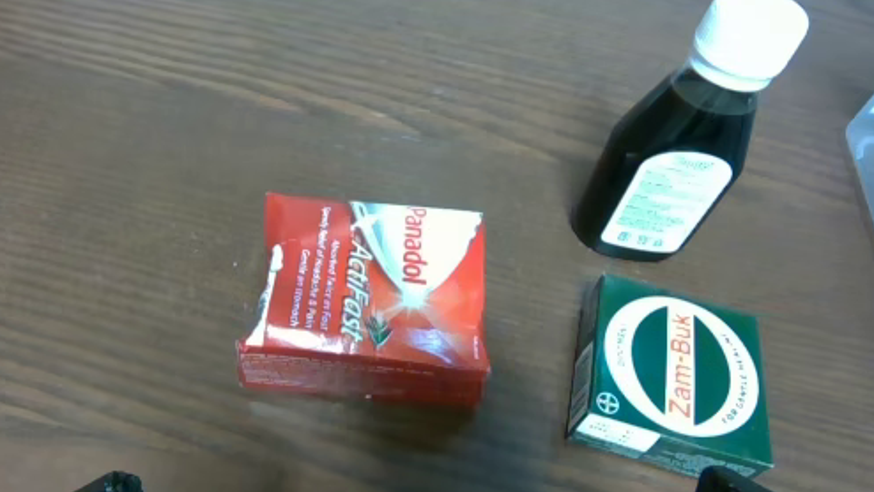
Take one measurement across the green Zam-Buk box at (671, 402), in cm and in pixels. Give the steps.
Actual span ≈ 6.3 cm
Opposite edges: (653, 463), (701, 305)
Apparent span = sqrt((701 - 653)^2 + (463 - 305)^2) = 165 px
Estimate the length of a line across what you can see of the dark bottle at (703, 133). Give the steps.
Actual span ≈ 4.4 cm
Opposite edges: (650, 92), (743, 164)
Apparent span = sqrt((743 - 650)^2 + (164 - 92)^2) = 118 px
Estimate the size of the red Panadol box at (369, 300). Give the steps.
Actual span ≈ 7.6 cm
Opposite edges: (263, 292), (481, 309)
Apparent span = sqrt((481 - 263)^2 + (309 - 292)^2) = 219 px
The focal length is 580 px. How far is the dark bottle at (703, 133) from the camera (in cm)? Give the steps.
Depth = focal length * actual span / apparent span = 580 * 4.4 / 118 = 21.6 cm
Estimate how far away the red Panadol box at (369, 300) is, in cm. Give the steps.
Depth = focal length * actual span / apparent span = 580 * 7.6 / 219 = 20.1 cm
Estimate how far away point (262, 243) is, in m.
0.247
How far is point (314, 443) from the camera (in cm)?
20.1
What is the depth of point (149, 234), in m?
0.244
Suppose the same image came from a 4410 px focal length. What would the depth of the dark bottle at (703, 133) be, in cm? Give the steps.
Depth = focal length * actual span / apparent span = 4410 * 4.4 / 118 = 164.4 cm
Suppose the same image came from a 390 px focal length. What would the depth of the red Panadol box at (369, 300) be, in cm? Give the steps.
Depth = focal length * actual span / apparent span = 390 * 7.6 / 219 = 13.5 cm
